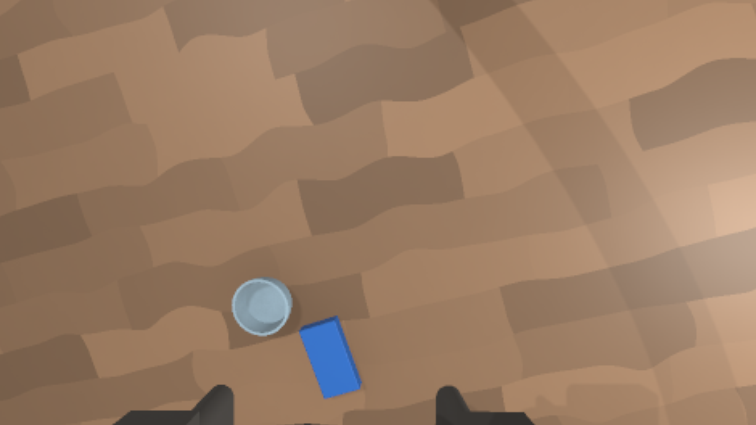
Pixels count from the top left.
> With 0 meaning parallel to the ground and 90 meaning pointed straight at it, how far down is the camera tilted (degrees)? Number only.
83
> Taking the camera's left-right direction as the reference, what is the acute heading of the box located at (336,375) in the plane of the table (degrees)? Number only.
71
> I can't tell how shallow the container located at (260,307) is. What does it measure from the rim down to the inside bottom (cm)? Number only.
2.1
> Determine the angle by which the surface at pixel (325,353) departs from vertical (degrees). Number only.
90
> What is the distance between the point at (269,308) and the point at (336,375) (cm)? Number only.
9.4
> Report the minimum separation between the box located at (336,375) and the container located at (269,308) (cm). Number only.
1.5
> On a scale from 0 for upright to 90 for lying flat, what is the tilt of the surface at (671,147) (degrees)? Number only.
90
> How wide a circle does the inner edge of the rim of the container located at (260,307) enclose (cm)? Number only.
5.0
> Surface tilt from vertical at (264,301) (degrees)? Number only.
90
